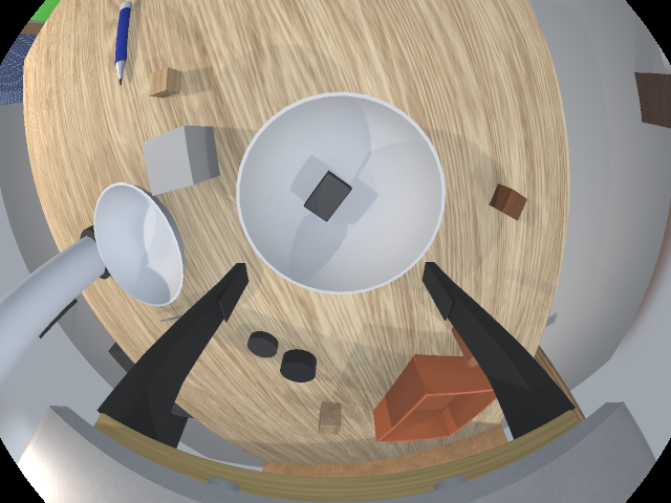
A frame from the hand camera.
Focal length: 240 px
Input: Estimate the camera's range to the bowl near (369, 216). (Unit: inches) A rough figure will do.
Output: 9 inches
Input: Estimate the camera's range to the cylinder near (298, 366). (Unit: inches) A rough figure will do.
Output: 12 inches
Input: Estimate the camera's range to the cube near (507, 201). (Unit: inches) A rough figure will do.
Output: 8 inches
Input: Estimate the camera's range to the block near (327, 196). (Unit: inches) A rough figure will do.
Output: 8 inches
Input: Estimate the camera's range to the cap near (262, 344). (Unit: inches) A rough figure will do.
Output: 12 inches
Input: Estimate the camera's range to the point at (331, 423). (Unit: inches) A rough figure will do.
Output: 14 inches
